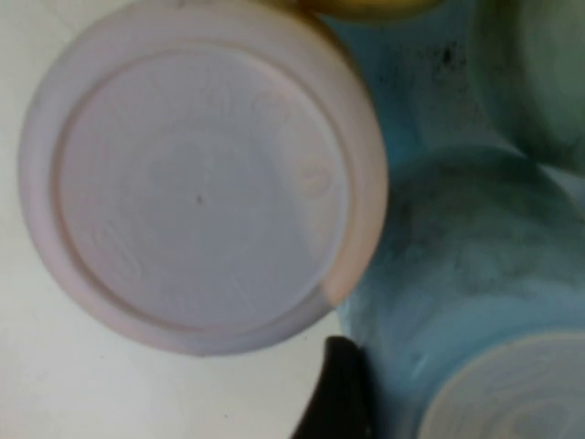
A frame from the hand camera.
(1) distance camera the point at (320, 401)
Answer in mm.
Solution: 91 millimeters.
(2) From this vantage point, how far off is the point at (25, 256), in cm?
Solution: 21.4 centimeters.
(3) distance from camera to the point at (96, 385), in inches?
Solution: 9.2 inches.
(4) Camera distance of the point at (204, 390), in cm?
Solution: 23.1 centimeters.
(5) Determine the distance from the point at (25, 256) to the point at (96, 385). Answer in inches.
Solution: 2.4 inches.
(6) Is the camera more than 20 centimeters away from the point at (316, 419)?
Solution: No.
